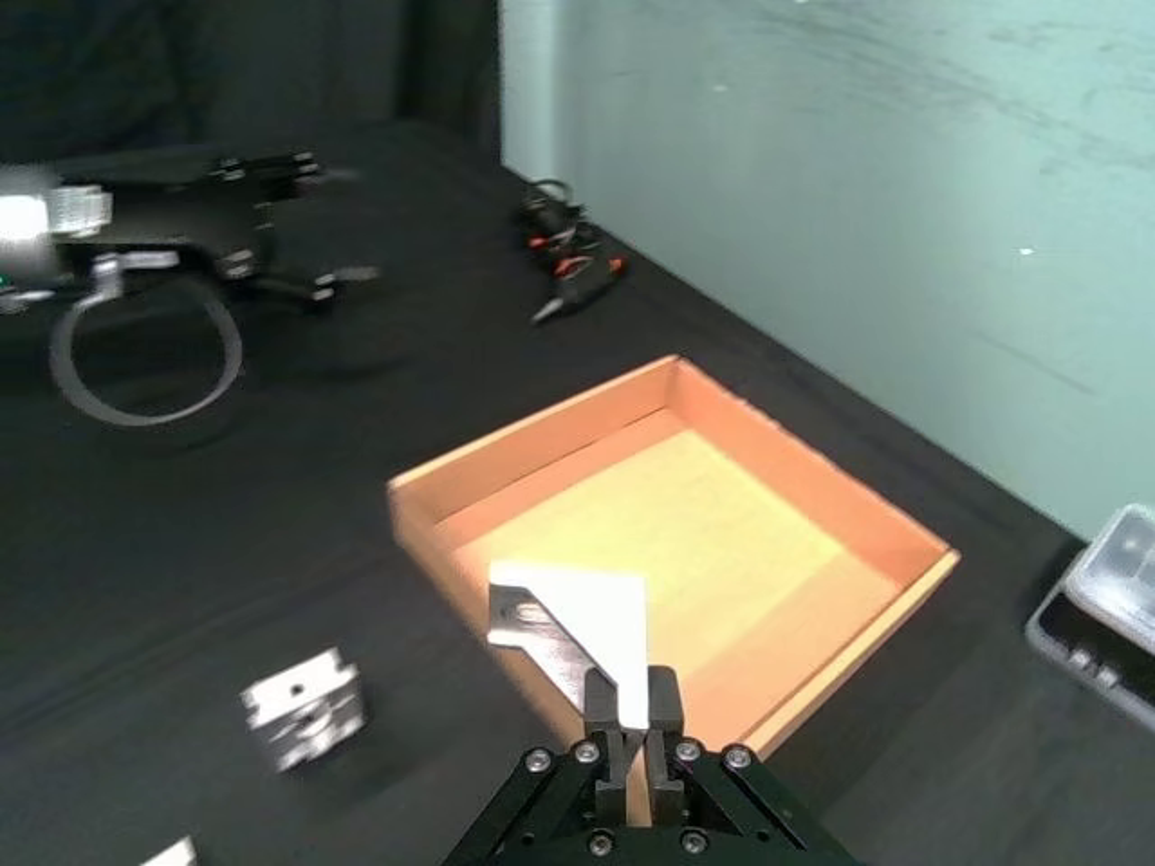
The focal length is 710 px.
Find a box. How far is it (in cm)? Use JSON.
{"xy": [784, 569], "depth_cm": 38.1}
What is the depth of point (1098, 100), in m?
0.56
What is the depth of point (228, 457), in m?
0.40
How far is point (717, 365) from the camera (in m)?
0.52
